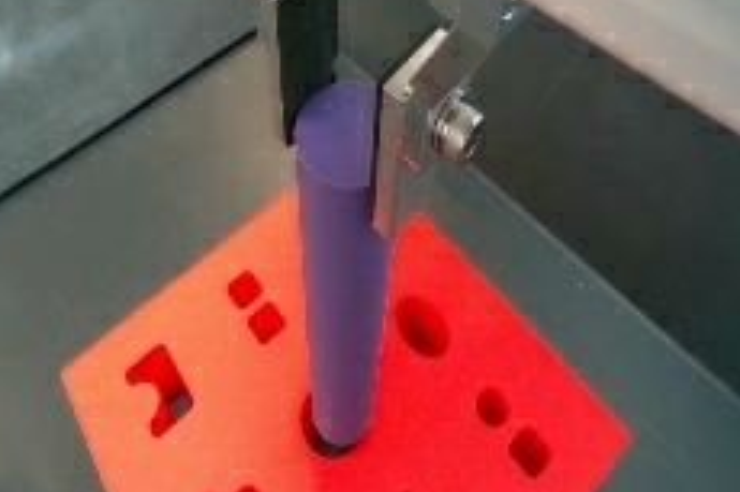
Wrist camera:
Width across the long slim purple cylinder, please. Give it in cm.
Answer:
roughly 2.9 cm
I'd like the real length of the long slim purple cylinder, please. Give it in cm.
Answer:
roughly 14.2 cm
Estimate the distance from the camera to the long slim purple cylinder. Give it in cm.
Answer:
roughly 16.3 cm
